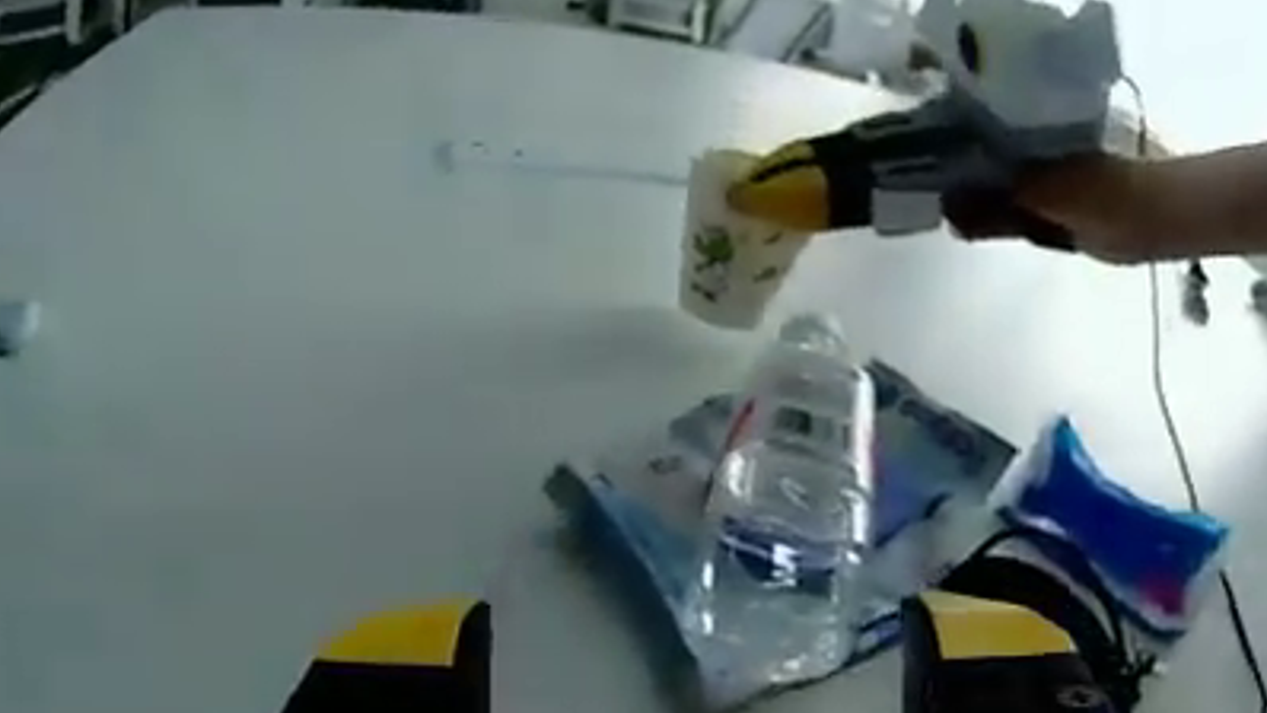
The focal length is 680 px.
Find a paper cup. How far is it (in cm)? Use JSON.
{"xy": [733, 259], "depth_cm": 34.0}
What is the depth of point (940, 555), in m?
0.272
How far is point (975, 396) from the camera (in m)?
0.400
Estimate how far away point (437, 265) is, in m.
0.365
